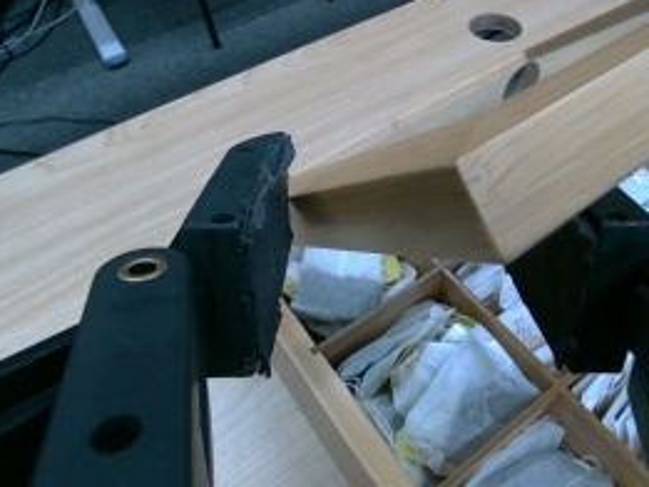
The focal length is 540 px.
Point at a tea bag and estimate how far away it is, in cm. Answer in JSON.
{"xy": [478, 393], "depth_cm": 21.6}
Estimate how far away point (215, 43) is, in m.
1.640
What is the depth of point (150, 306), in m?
0.067
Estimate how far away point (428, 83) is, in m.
0.453
